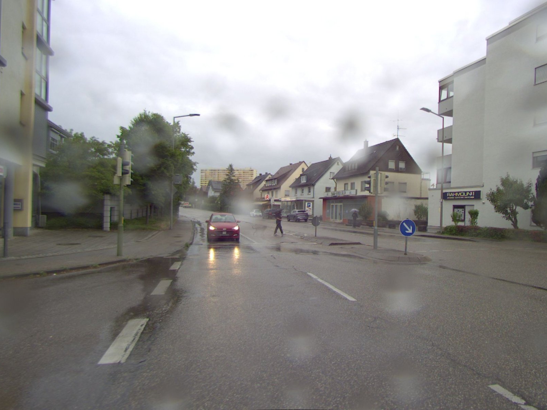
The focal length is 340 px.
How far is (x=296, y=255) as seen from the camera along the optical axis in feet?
37.1

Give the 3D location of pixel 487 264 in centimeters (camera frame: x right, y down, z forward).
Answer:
(628, 168, 944)

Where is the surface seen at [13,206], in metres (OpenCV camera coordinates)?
(-10.99, 0.07, 15.11)

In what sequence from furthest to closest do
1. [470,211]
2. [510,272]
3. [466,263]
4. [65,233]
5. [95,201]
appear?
[470,211] → [95,201] → [65,233] → [466,263] → [510,272]

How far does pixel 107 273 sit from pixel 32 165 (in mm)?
6837

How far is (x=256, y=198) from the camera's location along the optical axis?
7875 centimetres

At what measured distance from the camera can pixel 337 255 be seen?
11301 mm

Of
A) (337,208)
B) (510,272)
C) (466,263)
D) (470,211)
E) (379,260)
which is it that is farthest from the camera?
(337,208)

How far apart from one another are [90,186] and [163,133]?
7654 millimetres

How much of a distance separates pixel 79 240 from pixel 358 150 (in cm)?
4245

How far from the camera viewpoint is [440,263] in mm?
10755

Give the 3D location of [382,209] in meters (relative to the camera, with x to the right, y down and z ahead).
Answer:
(12.40, 0.49, 37.54)

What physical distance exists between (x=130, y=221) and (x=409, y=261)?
18.7 metres

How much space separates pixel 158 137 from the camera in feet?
82.9

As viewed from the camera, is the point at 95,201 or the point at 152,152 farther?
the point at 152,152

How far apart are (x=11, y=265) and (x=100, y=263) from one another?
1902mm

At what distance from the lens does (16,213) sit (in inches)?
595

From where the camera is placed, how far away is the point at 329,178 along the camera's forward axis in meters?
58.8

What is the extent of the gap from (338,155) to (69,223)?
46.5 m

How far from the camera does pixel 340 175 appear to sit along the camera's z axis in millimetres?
48637

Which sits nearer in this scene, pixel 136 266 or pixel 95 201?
pixel 95 201

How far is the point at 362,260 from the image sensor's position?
10160 mm
